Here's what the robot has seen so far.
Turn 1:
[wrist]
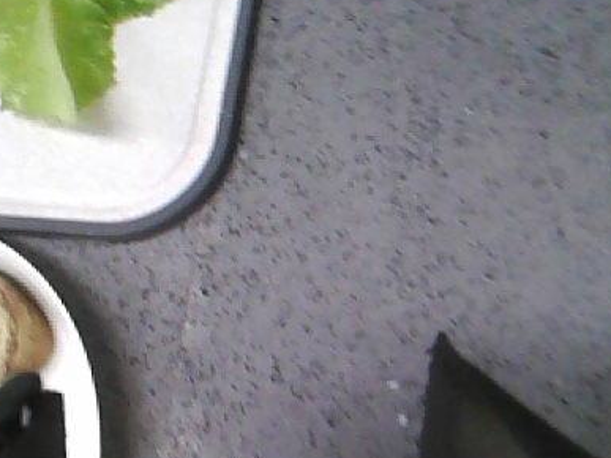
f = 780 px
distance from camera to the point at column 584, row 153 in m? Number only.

0.278

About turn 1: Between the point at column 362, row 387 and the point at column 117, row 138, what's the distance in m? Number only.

0.134

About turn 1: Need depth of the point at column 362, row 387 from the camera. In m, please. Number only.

0.256

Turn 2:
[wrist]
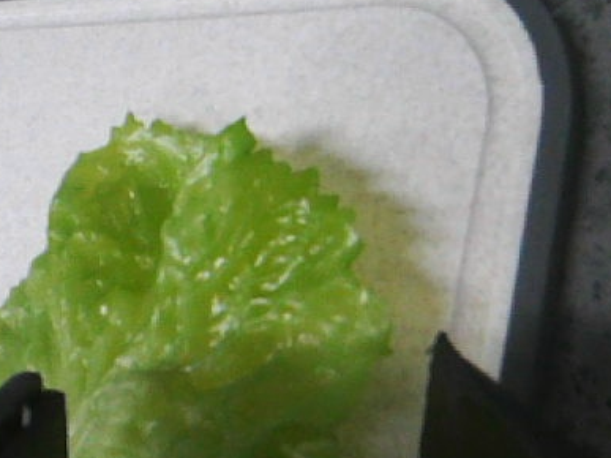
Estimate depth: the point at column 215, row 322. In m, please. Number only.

0.149

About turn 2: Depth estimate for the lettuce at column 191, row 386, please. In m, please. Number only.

0.145

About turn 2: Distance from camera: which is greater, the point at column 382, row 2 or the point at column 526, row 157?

point at column 382, row 2

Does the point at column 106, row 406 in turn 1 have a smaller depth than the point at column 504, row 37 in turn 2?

No

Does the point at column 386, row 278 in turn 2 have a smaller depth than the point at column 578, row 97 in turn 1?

Yes

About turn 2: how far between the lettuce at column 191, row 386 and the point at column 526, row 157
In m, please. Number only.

0.078

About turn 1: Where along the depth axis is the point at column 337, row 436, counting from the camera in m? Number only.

0.251

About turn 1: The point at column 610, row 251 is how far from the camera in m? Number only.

0.263

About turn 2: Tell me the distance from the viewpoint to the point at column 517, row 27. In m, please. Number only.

0.165

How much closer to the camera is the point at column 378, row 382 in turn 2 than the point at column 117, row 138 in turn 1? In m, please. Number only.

0.143

